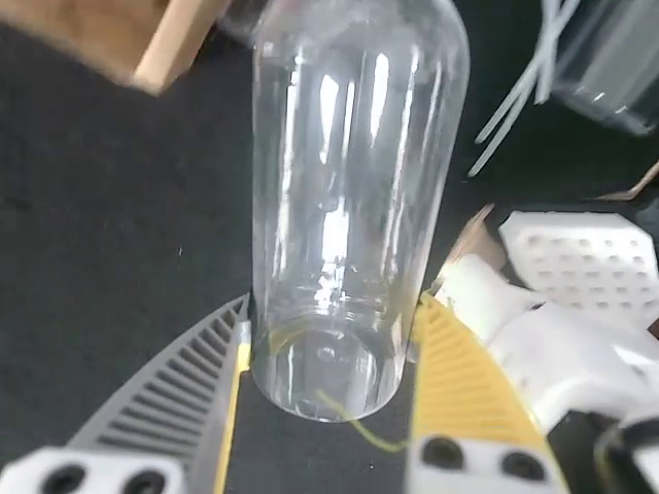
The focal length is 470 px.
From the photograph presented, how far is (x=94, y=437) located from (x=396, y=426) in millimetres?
201

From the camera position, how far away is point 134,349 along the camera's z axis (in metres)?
0.227

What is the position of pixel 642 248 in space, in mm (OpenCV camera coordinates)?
(143, 3, 206)

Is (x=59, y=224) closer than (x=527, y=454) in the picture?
No

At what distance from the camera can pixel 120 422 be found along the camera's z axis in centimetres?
9.6

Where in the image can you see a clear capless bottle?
(350, 197)

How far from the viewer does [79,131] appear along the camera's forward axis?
18.4cm

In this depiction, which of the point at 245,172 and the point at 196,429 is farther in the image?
the point at 245,172

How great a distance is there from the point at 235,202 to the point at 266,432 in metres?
0.132

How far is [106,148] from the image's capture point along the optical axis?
0.613 feet

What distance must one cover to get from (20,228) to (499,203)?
8.28 inches

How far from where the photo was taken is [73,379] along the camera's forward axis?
0.234m

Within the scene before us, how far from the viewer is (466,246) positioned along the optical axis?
8.58 inches

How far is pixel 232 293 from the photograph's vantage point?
21.6cm

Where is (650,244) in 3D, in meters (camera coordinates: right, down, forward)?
(0.147, 0.002, 0.207)

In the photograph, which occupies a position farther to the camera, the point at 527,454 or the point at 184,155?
the point at 184,155

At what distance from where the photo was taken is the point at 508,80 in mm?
185

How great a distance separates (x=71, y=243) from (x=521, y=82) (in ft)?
0.654
